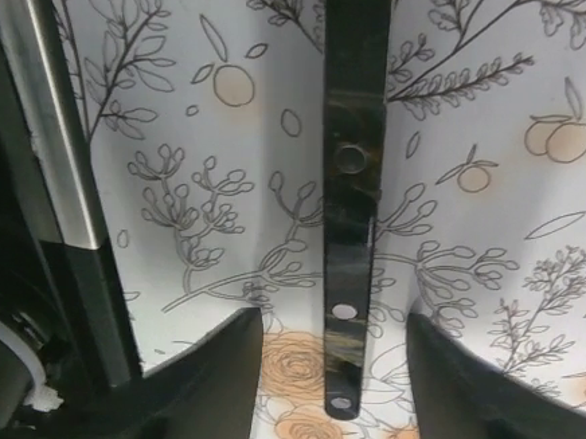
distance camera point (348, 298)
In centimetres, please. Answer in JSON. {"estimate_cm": 12.9}
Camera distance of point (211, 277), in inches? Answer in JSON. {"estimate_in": 5.9}
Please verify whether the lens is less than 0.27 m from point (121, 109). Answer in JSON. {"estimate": true}
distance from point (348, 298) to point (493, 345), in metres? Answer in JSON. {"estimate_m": 0.050}
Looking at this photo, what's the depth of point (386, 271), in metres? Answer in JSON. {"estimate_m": 0.137}
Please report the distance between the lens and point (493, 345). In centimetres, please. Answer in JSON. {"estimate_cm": 14.6}
